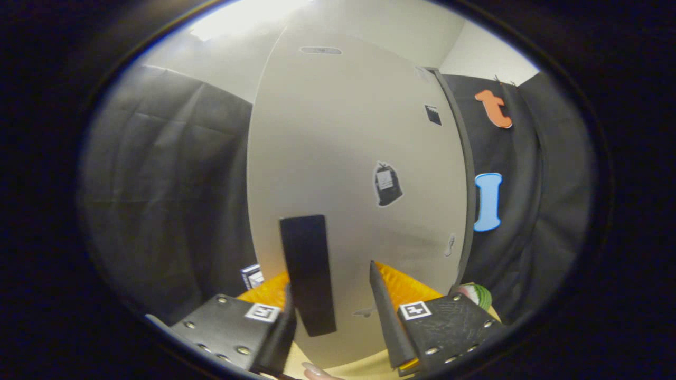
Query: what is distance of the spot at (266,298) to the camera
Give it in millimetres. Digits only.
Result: 81
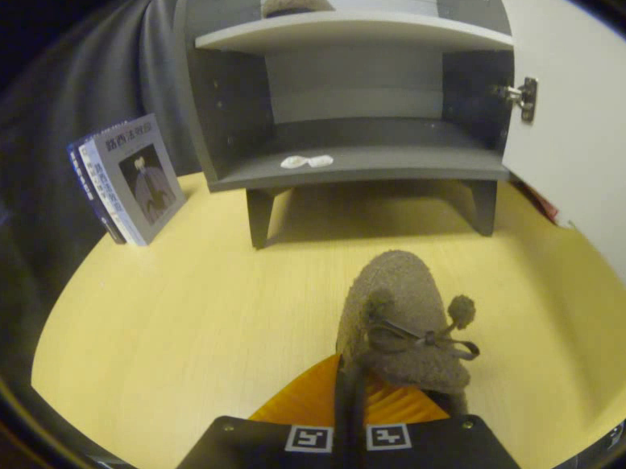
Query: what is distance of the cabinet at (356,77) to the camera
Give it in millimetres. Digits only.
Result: 430
